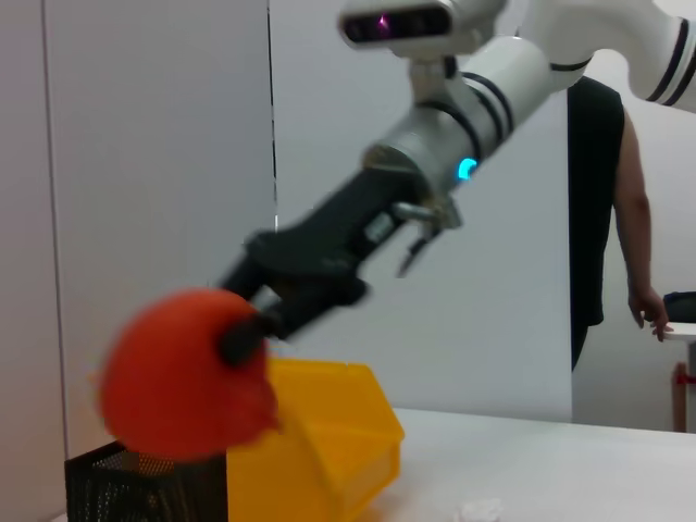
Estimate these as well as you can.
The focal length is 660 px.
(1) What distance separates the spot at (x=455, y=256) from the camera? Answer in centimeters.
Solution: 87.2
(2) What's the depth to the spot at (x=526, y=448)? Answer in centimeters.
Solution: 72.8
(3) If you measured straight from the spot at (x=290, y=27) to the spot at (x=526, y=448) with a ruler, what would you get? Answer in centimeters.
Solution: 62.5
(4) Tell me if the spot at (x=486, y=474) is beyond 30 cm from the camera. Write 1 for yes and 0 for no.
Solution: 1
